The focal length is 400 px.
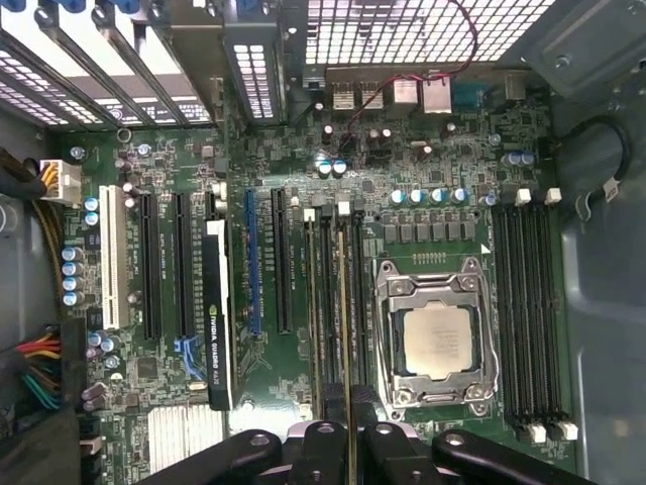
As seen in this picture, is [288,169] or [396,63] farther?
[288,169]

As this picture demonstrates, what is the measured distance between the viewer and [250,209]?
24.7 cm

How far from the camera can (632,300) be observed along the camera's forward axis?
217 mm

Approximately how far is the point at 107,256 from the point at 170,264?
36 mm

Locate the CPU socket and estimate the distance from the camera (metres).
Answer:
(436, 345), 0.252 metres

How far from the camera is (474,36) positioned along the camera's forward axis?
198mm

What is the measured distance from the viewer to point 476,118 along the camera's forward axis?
0.877ft

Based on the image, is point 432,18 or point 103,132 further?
point 103,132

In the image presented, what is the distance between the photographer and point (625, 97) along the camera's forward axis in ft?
0.683

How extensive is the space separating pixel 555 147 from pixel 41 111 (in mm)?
309

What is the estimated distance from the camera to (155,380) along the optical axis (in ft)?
0.816

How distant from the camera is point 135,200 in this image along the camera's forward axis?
0.251 m

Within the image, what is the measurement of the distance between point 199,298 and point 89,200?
0.294ft

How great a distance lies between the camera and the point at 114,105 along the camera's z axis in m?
0.220

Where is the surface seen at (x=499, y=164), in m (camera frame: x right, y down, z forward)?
(0.119, -0.056, 0.266)

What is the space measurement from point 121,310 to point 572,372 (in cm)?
28.9

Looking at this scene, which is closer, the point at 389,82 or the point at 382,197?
the point at 389,82

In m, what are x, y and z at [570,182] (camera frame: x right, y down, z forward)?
(0.161, -0.043, 0.256)
